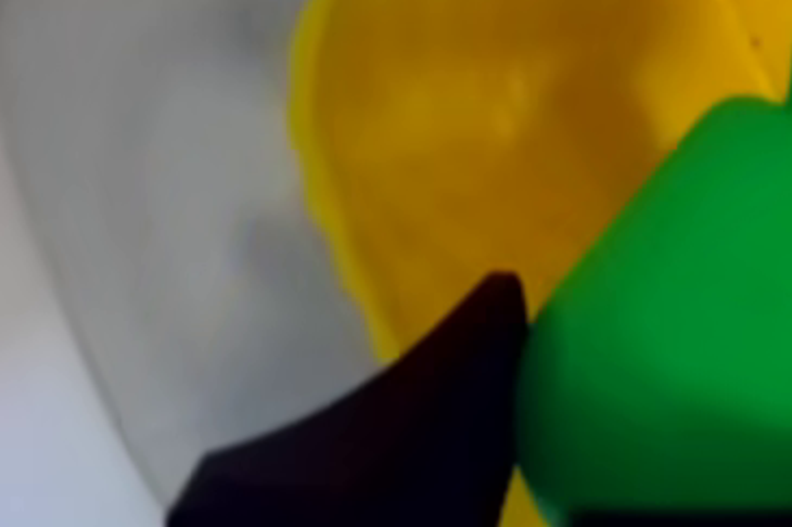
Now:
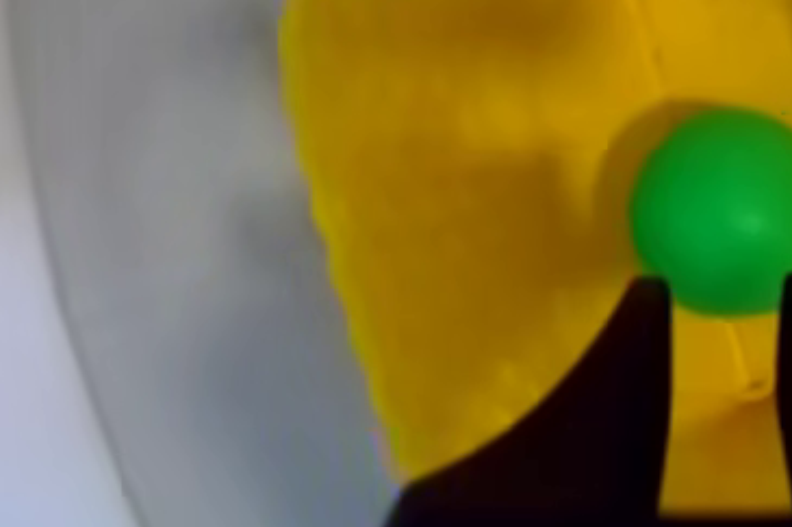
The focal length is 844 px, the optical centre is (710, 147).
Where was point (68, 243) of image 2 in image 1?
[121, 356]
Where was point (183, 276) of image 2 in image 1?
[252, 374]
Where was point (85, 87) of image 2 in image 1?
[103, 186]
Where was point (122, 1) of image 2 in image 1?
[122, 83]
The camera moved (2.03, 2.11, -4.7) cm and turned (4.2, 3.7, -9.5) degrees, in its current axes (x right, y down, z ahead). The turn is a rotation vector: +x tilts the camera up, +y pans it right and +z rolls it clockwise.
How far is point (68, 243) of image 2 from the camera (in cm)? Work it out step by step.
Match in image 1: (121, 356)
Lens distortion: too large to triangulate
Depth: about 32.9 cm
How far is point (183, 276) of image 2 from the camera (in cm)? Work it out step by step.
Match in image 1: (252, 374)
Lens distortion: too large to triangulate
Depth: about 32.4 cm
